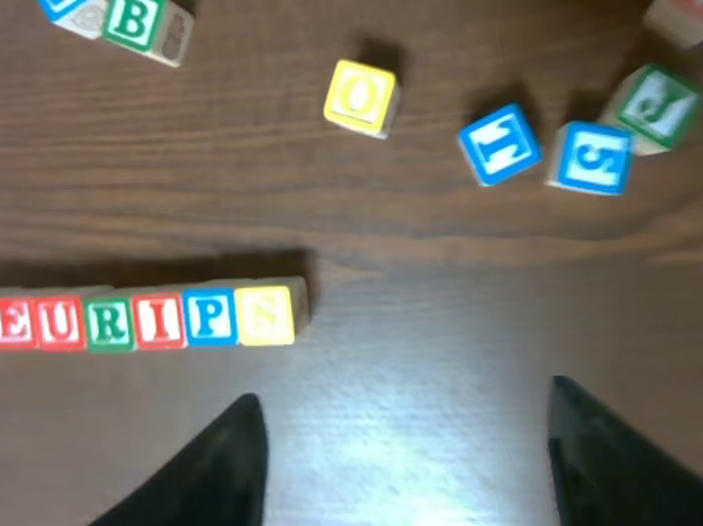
1. Does the yellow cube at x=265, y=321 measure wider than 68 millimeters across? (yes/no)
no
2. Tell me how far into the scene the red-faced cube at x=157, y=312 sits, measured from the camera. In mm, please. Number only.
275
